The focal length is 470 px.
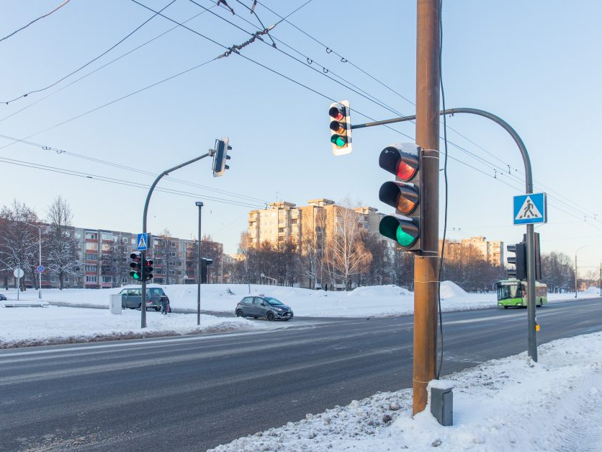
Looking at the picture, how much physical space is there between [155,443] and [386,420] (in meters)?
2.77

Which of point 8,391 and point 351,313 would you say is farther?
point 351,313

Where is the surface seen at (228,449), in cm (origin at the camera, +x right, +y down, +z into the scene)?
(-74, 229, 479)

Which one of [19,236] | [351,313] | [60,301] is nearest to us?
[351,313]

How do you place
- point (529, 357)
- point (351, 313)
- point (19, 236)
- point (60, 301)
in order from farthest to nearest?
1. point (19, 236)
2. point (60, 301)
3. point (351, 313)
4. point (529, 357)

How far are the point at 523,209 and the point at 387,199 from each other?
5956 millimetres

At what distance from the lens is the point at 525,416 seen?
18.4 feet

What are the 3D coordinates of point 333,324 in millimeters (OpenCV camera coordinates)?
(1745, 5317, 25306)

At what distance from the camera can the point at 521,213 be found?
10.0 m

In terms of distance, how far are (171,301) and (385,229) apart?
4519 centimetres

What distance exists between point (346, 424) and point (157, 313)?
88.4 feet

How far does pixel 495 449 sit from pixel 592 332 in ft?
56.4

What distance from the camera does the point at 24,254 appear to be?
6448 centimetres

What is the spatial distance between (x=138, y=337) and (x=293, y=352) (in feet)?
27.2

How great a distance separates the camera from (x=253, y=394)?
7.92m

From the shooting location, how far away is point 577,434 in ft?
18.7

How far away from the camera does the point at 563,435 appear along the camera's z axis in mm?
5581

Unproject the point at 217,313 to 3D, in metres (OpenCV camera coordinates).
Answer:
(-6.22, 6.58, 35.03)

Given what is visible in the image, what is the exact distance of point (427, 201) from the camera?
5.42 meters

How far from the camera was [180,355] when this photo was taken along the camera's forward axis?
41.7 feet

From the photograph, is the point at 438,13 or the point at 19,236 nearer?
the point at 438,13

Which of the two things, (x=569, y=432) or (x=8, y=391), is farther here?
(x=8, y=391)

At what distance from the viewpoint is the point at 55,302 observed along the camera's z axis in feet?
159
